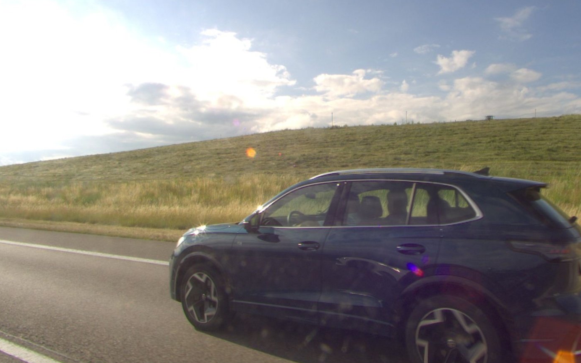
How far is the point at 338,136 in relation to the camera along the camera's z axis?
74611 mm

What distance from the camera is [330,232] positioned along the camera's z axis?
3628mm

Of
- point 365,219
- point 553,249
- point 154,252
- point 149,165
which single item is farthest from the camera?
point 149,165

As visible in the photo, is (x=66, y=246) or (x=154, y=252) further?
(x=66, y=246)

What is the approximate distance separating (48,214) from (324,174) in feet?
68.6

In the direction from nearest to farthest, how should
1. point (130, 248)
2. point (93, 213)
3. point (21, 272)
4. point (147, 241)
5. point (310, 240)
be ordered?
1. point (310, 240)
2. point (21, 272)
3. point (130, 248)
4. point (147, 241)
5. point (93, 213)

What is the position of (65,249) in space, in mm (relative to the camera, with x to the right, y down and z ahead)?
(-5804, 1710, 11224)

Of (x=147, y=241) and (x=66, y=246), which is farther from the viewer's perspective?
(x=147, y=241)

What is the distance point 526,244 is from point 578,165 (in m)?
33.0

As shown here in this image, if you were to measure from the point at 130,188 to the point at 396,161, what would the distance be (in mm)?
25437

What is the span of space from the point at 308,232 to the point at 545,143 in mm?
42667

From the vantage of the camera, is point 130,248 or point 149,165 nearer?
point 130,248

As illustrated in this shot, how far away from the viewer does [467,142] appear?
141 feet

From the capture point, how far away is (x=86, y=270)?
8228 millimetres

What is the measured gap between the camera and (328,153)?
5263cm

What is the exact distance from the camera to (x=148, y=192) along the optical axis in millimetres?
35440

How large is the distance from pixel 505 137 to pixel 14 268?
4821 centimetres

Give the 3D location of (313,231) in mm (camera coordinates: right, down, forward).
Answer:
(209, 433, 3688)

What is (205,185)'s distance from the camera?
3727 centimetres

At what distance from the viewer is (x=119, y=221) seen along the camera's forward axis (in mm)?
21065

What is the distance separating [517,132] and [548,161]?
64.3ft

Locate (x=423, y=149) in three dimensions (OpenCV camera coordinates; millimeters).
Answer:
(14602, -3412, 44213)

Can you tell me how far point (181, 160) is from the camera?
67.2 metres
